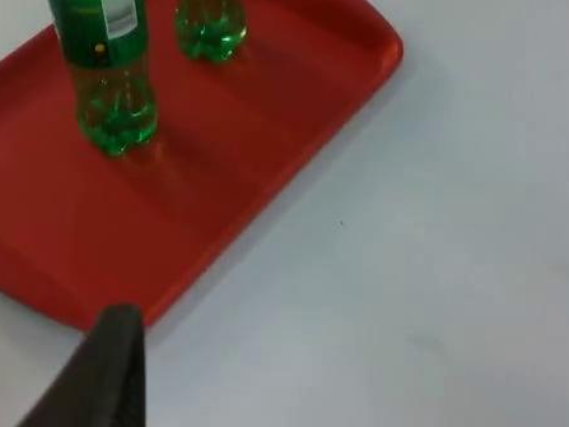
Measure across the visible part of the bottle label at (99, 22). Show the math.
Actual size ≈ 5.7 cm
Edge pixels: (57, 27), (144, 17)
Size in pixels = √((144 − 57)² + (27 − 17)²) = 88 px
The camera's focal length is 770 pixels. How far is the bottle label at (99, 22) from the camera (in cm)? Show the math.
Distance = focal length × actual size ÷ size in pixels = 770 × 5.7 ÷ 88 = 49.9 cm
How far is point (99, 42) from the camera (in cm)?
49.9
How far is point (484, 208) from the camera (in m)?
0.54
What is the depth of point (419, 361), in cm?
47.1
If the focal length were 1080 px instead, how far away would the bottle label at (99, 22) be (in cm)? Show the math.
Distance = focal length × actual size ÷ size in pixels = 1080 × 5.7 ÷ 88 = 70.0 cm
